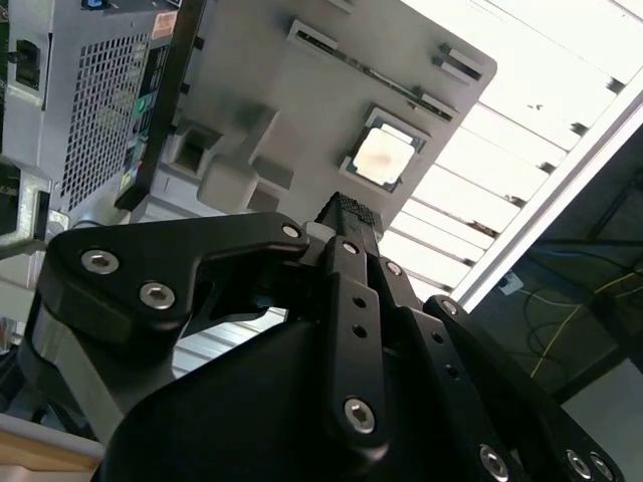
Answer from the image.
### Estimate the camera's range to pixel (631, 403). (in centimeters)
147.6 centimeters

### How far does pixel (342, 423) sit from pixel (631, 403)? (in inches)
75.8 inches

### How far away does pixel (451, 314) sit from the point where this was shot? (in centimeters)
11.9 centimeters

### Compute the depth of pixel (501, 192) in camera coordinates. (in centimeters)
37.8 centimeters

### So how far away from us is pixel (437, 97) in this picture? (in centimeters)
32.7 centimeters

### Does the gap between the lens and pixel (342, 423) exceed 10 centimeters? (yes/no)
no

